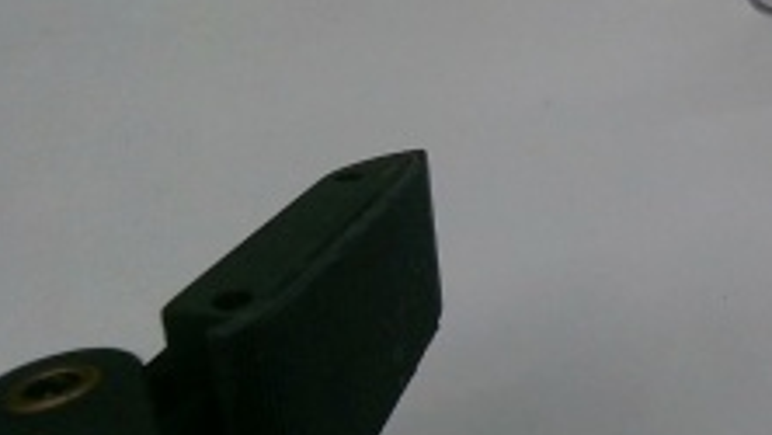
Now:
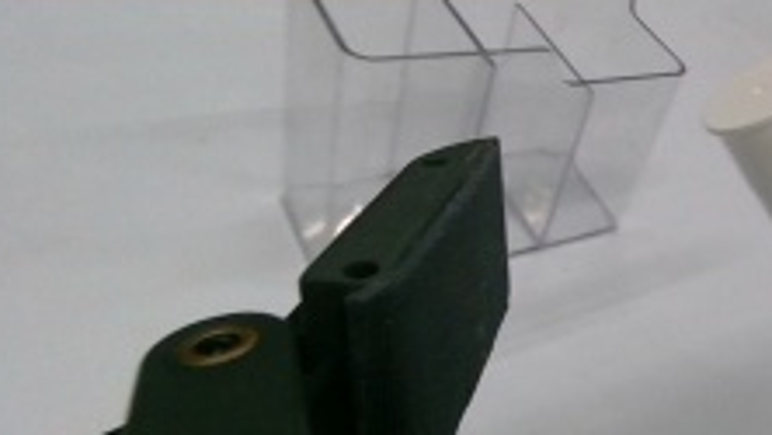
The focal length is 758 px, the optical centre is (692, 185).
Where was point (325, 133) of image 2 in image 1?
out of view
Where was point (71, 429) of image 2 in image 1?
[593, 79]
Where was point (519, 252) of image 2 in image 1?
out of view
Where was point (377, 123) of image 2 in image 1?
out of view
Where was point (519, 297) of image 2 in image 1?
out of view
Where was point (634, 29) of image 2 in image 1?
out of view
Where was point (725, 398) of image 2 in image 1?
out of view
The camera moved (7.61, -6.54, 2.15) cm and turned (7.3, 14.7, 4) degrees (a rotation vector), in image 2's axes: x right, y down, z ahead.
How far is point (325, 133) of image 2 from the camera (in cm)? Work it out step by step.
In image 1: out of view, so can't triangulate
Depth ≈ 22.8 cm
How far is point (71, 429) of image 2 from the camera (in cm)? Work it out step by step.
In image 1: (593, 79)
Lens distortion: too large to triangulate
Depth ≈ 20.3 cm
